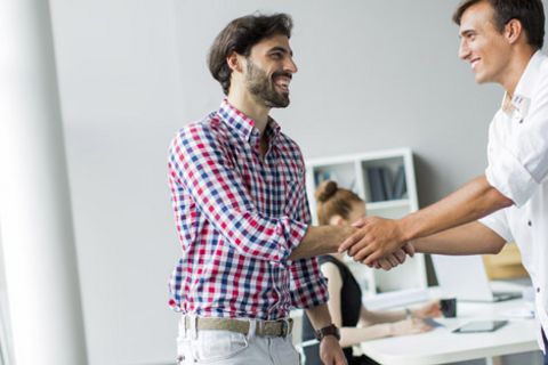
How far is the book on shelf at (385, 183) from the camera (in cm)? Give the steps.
Opposite edges: (367, 183), (406, 183)
Actual span: about 26.6 cm
Span in the image = 406 - 367 = 39 px
Focal length: about 840 px
Depth = focal length * actual span / span in the image = 840 * 26.6 / 39 = 572.9 cm
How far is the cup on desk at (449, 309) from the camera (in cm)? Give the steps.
Opposite edges: (448, 298), (448, 318)
Actual span: about 9.1 cm
Span in the image = 318 - 298 = 20 px
Depth = focal length * actual span / span in the image = 840 * 9.1 / 20 = 382.2 cm
